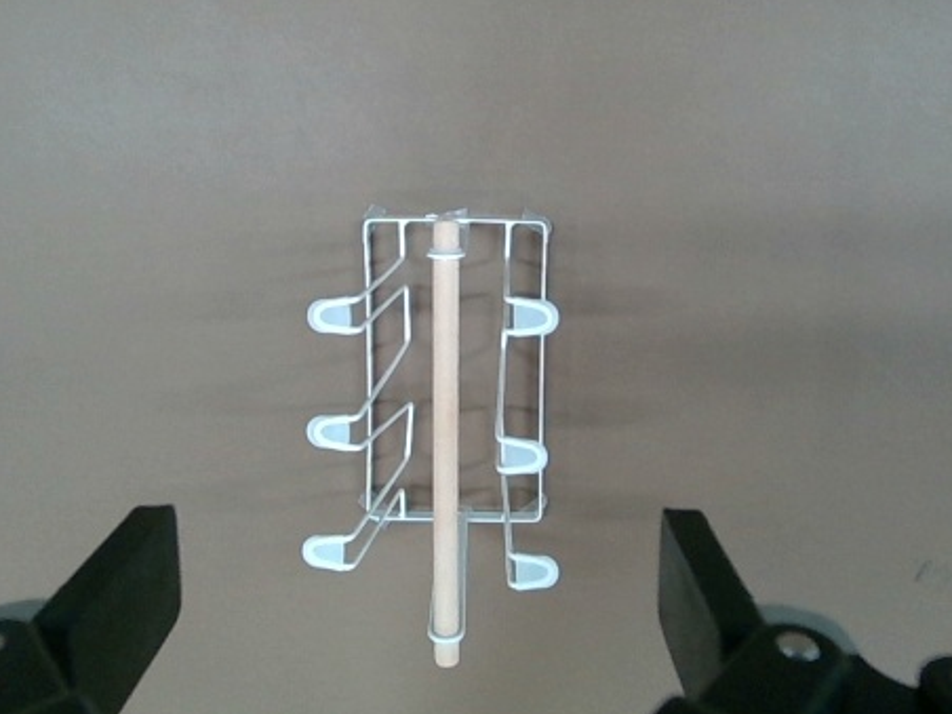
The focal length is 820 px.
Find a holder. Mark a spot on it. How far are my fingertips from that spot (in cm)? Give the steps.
Where the fingertips would meet: at (418, 557), depth ≈ 16.4 cm
Holder: at (437, 405), depth ≈ 43.4 cm
Forward = object depth - fingertip depth = 43.4 - 16.4 = 27.0 cm
Right of the fingertips ≈ -0.7 cm
Down from the fingertips ≈ 2.1 cm
Straight-line distance = √(forward² + right² + down²) = √(27.0² + (-0.7)² + 2.1²) = 27.1 cm
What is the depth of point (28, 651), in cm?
10.3
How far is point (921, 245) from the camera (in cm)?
59.2
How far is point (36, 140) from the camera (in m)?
0.594
